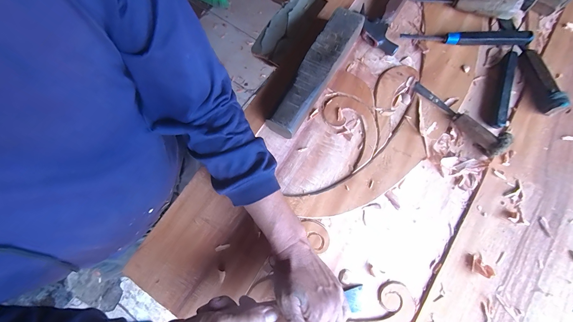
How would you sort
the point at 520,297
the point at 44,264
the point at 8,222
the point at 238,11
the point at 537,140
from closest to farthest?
the point at 8,222 → the point at 44,264 → the point at 520,297 → the point at 537,140 → the point at 238,11

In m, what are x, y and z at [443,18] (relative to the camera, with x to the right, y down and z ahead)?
(0.315, -0.285, 0.521)

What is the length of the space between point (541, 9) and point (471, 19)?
0.419 ft

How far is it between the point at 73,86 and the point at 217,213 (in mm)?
271

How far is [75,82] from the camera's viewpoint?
200 mm

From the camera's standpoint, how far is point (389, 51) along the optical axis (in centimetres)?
49.3

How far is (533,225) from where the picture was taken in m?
0.410

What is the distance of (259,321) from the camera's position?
0.301 m

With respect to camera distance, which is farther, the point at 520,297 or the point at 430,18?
the point at 430,18

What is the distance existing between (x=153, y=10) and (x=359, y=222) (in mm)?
382

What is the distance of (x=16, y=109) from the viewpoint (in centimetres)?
17.5

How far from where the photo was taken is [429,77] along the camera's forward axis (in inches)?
19.24

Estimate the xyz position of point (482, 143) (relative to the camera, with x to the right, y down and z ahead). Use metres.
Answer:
(0.328, -0.029, 0.435)

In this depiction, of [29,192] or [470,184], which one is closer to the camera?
[29,192]

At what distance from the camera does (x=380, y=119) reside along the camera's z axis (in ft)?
1.529

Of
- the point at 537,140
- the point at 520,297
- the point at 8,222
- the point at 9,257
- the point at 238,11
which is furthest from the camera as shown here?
the point at 238,11

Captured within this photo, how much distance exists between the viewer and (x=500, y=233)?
409 millimetres

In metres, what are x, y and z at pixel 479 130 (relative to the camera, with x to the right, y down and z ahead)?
(0.320, -0.050, 0.433)

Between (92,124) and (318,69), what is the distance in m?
0.335

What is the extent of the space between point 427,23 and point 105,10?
0.564m

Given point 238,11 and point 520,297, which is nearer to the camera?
point 520,297

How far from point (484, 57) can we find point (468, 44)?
0.138ft

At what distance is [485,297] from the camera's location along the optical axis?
386mm
